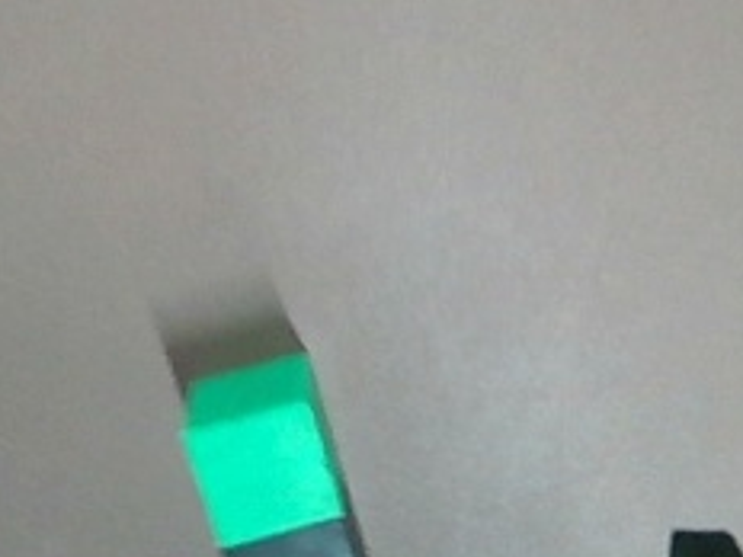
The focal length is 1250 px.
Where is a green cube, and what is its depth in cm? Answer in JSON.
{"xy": [257, 436], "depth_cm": 30.1}
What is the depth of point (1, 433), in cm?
33.1
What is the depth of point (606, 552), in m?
0.35
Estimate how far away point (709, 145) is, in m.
0.32
